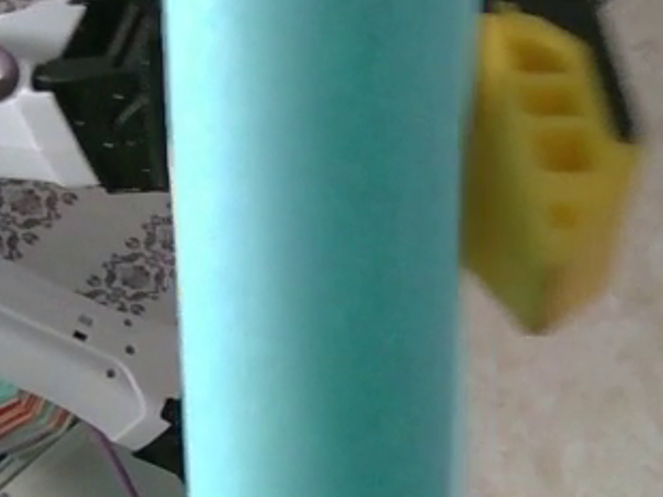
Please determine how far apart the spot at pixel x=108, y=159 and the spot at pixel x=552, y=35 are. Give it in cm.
From the spot at pixel x=108, y=159 to the spot at pixel x=552, y=35 it is 19.6 cm.
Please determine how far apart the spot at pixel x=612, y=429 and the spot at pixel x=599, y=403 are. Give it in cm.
From the spot at pixel x=612, y=429 to the spot at pixel x=599, y=403 it is 1.8 cm.
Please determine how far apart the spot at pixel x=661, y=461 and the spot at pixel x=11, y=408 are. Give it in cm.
From the spot at pixel x=661, y=461 to the spot at pixel x=11, y=408 it is 70.9 cm.
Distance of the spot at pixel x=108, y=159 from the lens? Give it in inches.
The spot at pixel x=108, y=159 has a depth from the camera of 12.4 in.
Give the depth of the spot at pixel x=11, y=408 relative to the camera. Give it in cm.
Relative to the camera, the spot at pixel x=11, y=408 sits at a depth of 91.0 cm.
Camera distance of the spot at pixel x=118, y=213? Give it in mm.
In this image, the depth of the spot at pixel x=118, y=213 is roughly 800 mm.
